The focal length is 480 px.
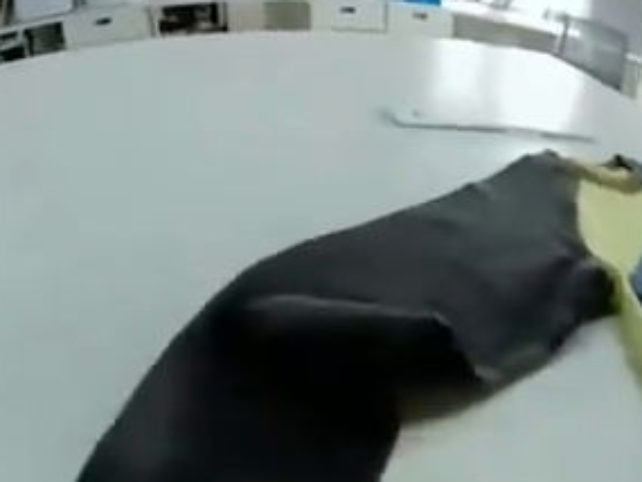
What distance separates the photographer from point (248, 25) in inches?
174.97

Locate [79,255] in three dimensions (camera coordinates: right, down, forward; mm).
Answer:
(-132, 6, 241)

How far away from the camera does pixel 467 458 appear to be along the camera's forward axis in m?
0.159

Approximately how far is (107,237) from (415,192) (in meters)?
0.206

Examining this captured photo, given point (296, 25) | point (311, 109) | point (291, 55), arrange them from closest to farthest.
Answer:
point (311, 109)
point (291, 55)
point (296, 25)

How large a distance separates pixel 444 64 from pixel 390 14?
1.777 m

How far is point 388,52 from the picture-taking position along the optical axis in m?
0.791

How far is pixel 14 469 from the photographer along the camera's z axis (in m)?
0.128

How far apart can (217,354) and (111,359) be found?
0.050m

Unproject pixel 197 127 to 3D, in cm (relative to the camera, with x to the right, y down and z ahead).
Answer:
(-10.8, -10.5, 41.5)

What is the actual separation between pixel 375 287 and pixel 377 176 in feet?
0.456

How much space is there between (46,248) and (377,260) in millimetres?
186

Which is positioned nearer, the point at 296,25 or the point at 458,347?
the point at 458,347

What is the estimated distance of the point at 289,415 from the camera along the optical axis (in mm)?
155

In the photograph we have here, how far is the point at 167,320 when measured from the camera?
0.203m

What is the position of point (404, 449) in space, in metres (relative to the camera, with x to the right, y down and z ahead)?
(0.034, 0.073, 0.161)

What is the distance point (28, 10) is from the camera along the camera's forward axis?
1.724m

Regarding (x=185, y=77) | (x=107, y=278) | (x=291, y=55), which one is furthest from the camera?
(x=291, y=55)

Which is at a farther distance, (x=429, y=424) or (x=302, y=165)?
(x=302, y=165)

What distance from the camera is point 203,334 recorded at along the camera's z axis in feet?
0.588

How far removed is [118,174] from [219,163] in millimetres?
76

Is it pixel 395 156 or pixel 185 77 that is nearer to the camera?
pixel 395 156

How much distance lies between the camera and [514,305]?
227 mm
